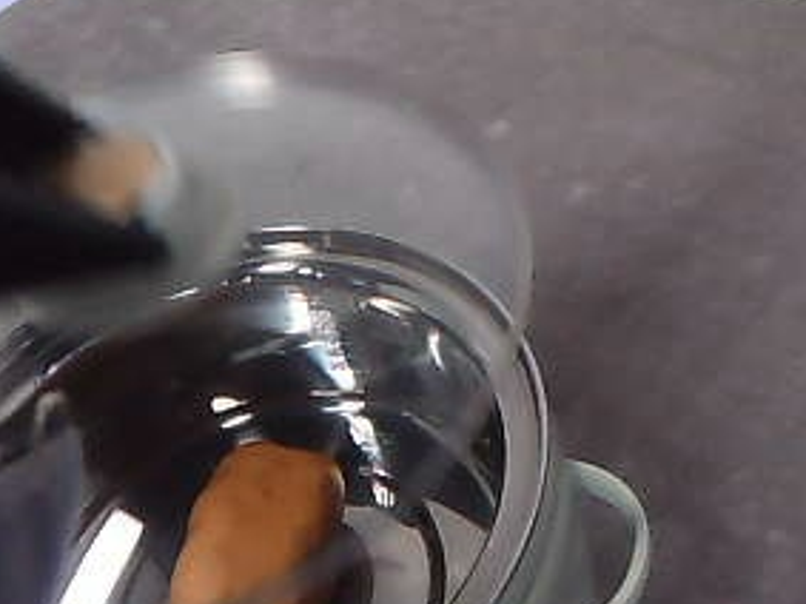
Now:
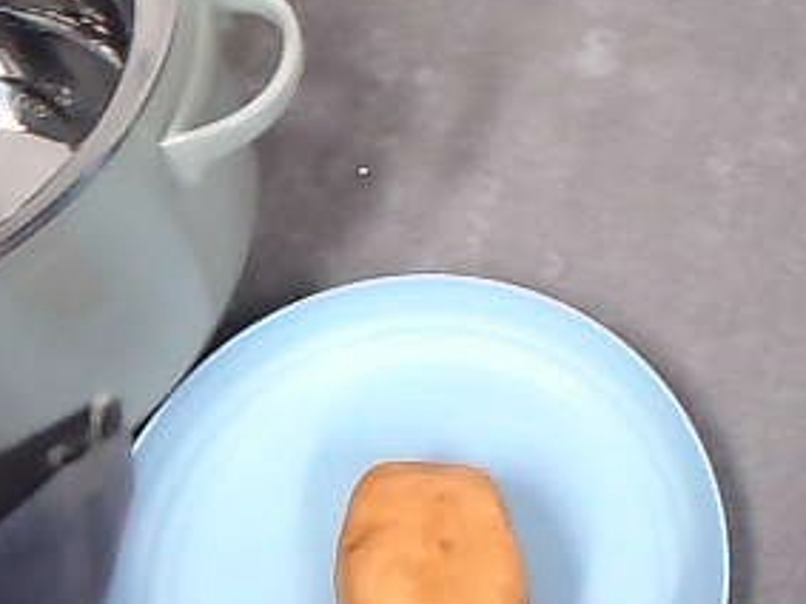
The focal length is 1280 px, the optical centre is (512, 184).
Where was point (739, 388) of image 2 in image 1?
out of view
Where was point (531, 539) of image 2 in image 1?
out of view
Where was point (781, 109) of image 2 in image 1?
out of view
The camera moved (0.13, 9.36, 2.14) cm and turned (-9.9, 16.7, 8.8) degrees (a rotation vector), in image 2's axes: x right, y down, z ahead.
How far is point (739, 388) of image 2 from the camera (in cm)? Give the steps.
In image 1: out of view, so can't triangulate
Depth by eye ~ 46.3 cm
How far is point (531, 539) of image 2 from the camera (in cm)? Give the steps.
In image 1: out of view, so can't triangulate
Depth by eye ~ 42.8 cm
